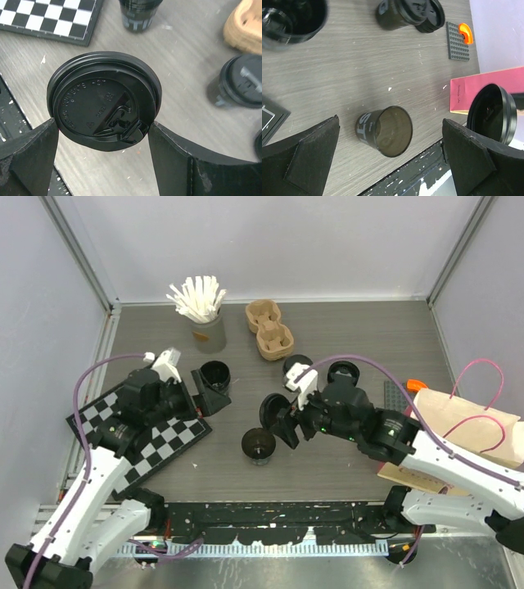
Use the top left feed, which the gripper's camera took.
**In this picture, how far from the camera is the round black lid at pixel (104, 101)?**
approximately 13.0cm

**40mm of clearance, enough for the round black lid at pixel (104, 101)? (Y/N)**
N

